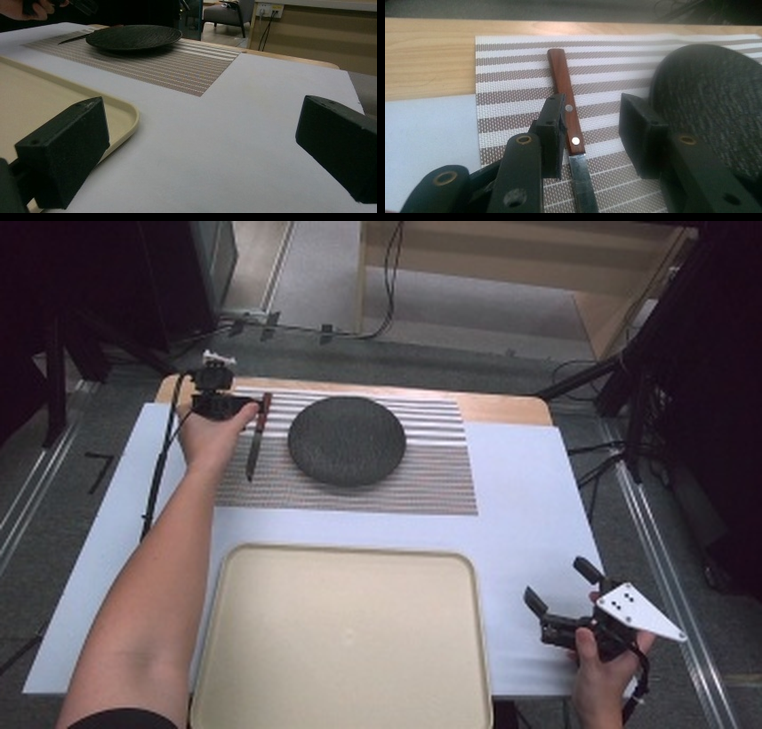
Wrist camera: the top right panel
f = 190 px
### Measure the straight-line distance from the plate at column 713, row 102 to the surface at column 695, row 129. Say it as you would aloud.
forty-seven millimetres

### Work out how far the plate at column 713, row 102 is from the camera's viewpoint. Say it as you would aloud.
one hundred ninety-seven millimetres

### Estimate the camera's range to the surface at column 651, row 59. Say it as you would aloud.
two hundred thirty-two millimetres

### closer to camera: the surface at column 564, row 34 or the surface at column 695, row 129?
the surface at column 695, row 129

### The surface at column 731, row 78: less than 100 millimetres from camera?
no

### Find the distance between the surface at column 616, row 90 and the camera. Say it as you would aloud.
one hundred eighty-nine millimetres

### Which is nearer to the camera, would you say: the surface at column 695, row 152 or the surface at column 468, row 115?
the surface at column 695, row 152

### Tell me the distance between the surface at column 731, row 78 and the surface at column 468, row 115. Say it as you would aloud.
two hundred sixty-six millimetres

